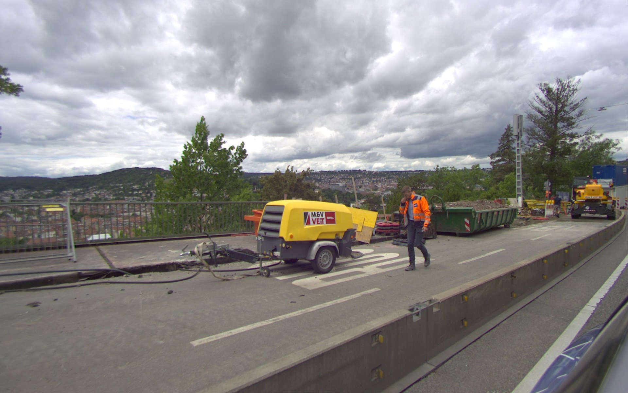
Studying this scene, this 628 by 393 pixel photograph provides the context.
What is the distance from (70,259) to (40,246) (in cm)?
157

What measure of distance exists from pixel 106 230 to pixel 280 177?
42.5 ft

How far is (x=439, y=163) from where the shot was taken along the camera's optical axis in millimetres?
66831

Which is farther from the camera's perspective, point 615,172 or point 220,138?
point 615,172

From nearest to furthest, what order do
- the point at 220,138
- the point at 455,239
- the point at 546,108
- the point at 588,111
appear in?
the point at 455,239 → the point at 220,138 → the point at 588,111 → the point at 546,108

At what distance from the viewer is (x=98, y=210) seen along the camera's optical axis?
8187 millimetres

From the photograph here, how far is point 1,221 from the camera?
257 inches

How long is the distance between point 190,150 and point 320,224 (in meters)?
12.4

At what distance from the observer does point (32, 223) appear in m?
7.34

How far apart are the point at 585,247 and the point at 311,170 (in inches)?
624

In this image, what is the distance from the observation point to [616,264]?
272 inches

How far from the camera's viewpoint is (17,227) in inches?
287

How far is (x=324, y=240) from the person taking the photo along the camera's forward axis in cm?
639

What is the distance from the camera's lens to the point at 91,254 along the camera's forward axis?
701cm

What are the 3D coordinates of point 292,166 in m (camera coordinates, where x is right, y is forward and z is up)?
(-1.08, 20.68, 1.60)

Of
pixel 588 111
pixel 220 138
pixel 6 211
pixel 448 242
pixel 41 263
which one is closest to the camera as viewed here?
pixel 41 263

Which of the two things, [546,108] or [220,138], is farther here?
[546,108]

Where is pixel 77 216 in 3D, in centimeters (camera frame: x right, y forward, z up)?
(-567, 794, -56)

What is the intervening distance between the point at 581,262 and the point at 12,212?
40.6 feet

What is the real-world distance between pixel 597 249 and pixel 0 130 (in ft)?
59.7

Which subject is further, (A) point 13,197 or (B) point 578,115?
(B) point 578,115

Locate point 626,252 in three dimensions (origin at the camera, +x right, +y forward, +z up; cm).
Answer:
(818, 838, -149)

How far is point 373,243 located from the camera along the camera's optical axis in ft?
32.7
